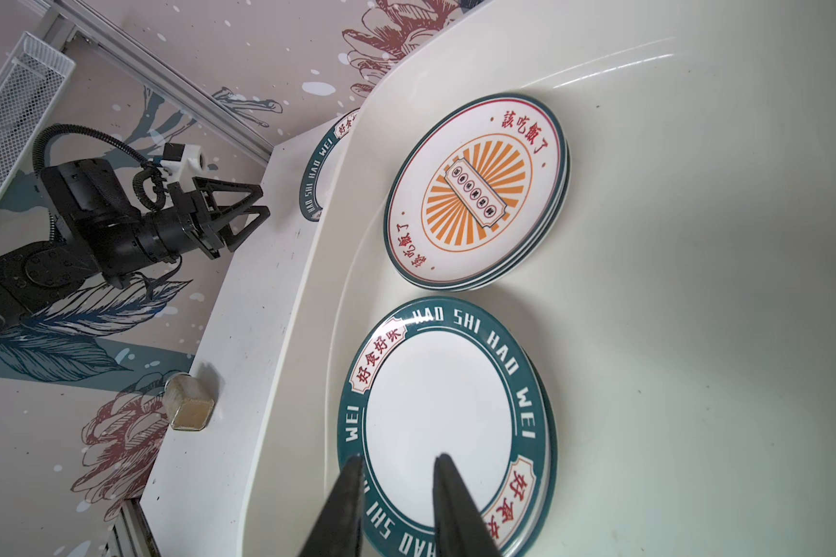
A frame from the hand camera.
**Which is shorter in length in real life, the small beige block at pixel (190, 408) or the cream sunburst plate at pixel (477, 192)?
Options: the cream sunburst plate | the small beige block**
the small beige block

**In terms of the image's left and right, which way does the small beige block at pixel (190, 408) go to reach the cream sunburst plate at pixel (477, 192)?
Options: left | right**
right

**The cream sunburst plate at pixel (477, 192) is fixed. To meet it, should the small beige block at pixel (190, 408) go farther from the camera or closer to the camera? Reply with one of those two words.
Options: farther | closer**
closer

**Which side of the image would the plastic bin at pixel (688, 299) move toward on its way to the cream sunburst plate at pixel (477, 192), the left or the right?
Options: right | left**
left

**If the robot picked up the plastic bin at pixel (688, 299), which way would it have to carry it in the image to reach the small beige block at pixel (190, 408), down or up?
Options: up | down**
down

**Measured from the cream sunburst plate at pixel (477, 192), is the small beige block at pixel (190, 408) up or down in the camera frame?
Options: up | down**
down

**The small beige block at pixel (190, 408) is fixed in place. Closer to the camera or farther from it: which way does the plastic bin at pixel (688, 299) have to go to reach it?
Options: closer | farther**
farther

